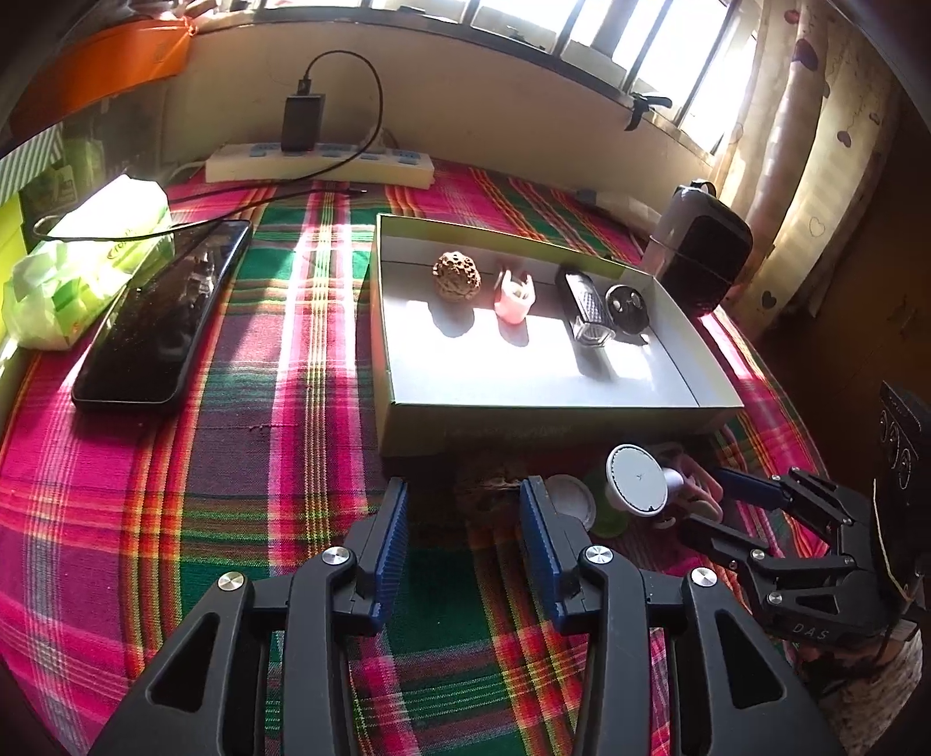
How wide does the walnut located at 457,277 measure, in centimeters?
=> 2.7 cm
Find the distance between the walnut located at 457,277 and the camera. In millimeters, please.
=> 198 mm
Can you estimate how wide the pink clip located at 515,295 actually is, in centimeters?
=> 2.5 cm
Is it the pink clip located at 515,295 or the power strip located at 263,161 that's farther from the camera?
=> The power strip
